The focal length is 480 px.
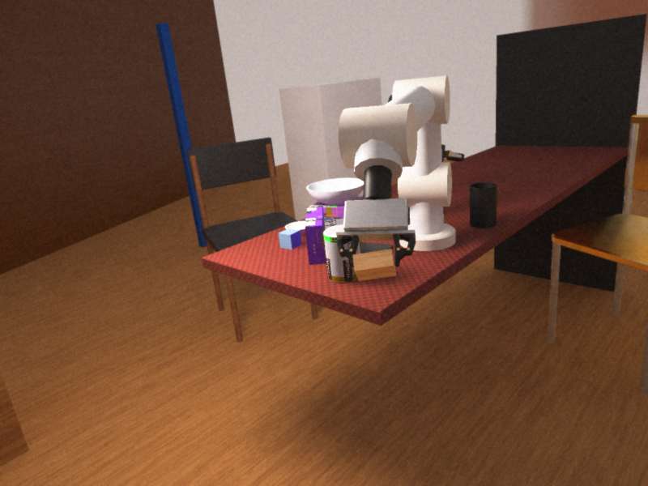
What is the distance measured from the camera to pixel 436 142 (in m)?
1.091

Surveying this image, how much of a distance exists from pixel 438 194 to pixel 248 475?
100.9 cm

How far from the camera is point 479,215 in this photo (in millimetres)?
1263

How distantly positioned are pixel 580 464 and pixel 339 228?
3.320 ft

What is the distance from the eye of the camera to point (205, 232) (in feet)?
7.673

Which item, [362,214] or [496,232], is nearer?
[362,214]

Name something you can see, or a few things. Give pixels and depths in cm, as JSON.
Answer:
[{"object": "block", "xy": [374, 265], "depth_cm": 70.5}, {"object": "mug", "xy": [483, 205], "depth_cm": 125.0}, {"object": "bowl", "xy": [335, 186], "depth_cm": 149.3}, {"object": "box", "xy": [315, 235], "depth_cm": 112.3}]

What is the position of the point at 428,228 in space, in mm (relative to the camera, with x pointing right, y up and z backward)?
(249, 36, -1154)

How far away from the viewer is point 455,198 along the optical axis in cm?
158.6

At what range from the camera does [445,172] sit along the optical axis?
109.9cm

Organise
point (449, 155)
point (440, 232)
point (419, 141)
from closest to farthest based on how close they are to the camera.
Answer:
point (419, 141) < point (440, 232) < point (449, 155)

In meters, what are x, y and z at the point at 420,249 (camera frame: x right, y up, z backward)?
(0.230, -0.014, -1.147)

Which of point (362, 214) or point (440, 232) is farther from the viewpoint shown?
point (440, 232)

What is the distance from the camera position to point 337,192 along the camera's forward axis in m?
1.338

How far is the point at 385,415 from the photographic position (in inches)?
64.65

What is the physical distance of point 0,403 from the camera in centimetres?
157.1

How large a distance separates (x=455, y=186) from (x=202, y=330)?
139.6 cm

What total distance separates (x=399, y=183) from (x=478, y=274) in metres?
1.690
